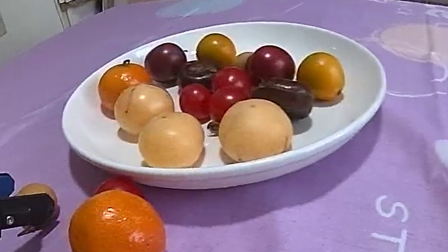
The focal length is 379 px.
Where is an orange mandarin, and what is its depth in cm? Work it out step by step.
Position in the image: (117, 233)
Edge pixels: (71, 216), (166, 246)
Size in the image = √((166 − 71)² + (246 − 216)²) = 100 px
Real size ≈ 4.8 cm
Distance = focal length × real size / size in the image = 379 × 4.8 / 100 = 18.2 cm
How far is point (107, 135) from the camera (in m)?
0.299
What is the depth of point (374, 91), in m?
0.242
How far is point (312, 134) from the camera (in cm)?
25.6
